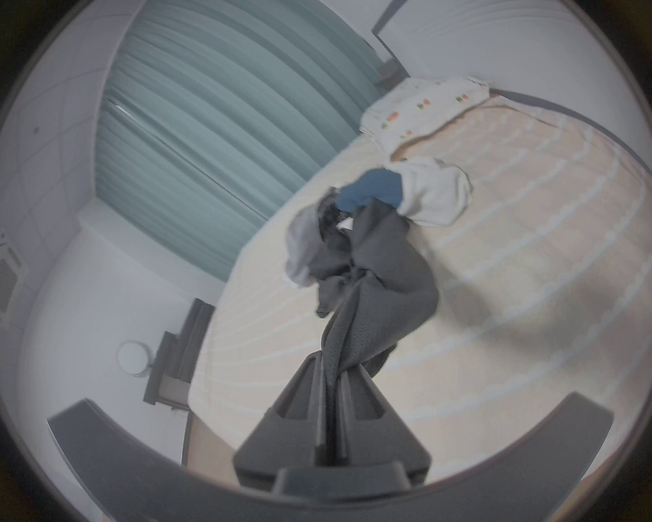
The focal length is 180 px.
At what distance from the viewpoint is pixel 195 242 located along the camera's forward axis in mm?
2070

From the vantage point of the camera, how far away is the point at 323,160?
133.8 cm

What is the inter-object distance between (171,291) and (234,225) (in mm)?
1593

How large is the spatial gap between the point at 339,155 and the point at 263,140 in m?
0.702

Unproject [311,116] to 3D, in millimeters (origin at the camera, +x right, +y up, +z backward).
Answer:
(-104, 1081, -1081)

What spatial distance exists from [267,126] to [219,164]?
0.581m

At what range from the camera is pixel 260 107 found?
1014 millimetres

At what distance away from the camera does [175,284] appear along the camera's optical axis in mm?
2108

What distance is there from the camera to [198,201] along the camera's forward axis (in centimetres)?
159.8

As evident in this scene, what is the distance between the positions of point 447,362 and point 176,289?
308.3 centimetres

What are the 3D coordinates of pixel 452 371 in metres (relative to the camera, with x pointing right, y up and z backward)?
(0.158, -0.136, -0.165)

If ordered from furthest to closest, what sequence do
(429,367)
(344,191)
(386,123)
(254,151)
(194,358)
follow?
(194,358)
(254,151)
(386,123)
(344,191)
(429,367)

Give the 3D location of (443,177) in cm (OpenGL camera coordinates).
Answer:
(20.2, 14.3, -24.9)

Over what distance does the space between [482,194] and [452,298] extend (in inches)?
8.05

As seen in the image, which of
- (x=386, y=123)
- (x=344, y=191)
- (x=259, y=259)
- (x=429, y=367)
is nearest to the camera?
(x=429, y=367)

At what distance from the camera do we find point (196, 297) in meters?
2.291

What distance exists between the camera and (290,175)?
144.0 centimetres

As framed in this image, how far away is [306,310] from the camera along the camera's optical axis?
441mm

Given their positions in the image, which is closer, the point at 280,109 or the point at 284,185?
the point at 280,109

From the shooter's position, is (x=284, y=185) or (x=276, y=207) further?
(x=276, y=207)

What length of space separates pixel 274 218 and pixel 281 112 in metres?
0.828

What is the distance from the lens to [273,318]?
1.760 feet

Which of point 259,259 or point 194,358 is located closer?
point 259,259
